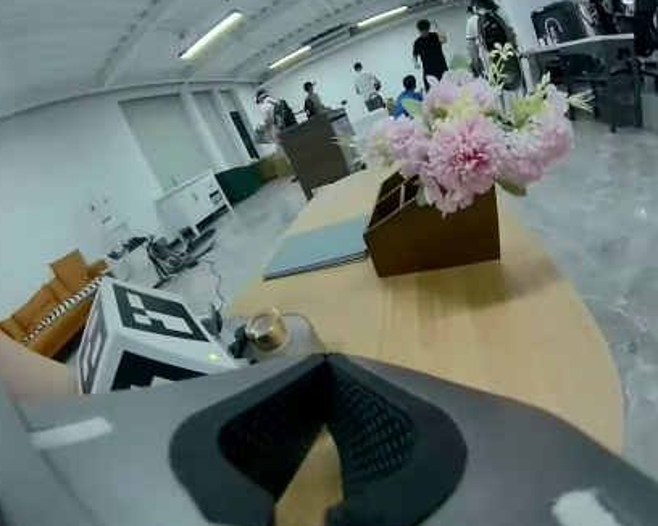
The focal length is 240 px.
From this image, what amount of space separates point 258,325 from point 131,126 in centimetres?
458.1

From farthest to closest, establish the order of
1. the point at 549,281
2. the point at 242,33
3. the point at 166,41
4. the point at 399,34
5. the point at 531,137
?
the point at 399,34
the point at 242,33
the point at 166,41
the point at 549,281
the point at 531,137

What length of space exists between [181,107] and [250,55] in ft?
6.174

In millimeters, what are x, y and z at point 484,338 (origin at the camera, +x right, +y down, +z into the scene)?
(140, 71, 198)

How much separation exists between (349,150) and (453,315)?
1962 millimetres

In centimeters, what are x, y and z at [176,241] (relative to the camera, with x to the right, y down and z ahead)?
(-239.1, -30.0, 344.1)

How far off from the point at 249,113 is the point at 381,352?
594.6 cm

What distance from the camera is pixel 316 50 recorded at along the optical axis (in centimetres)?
415.3

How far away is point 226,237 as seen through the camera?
8.377 ft

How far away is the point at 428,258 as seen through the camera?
11.40 inches

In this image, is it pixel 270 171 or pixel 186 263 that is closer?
pixel 186 263

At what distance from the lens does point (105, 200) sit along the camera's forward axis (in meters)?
2.350

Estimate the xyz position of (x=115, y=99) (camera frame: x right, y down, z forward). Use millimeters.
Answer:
(-3256, -2373, 2446)

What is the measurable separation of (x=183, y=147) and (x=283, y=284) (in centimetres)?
472.0

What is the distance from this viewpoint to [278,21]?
3014 mm

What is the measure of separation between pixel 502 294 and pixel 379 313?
5.30 inches

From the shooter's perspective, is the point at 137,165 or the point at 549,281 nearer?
the point at 549,281

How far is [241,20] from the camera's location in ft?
8.419

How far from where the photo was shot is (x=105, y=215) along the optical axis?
7.584 ft

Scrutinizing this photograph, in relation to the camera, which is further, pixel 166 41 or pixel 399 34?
pixel 399 34

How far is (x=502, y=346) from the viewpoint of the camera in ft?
0.602

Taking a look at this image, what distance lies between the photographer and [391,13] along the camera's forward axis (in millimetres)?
3324

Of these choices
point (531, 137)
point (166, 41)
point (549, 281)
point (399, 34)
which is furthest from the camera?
point (399, 34)
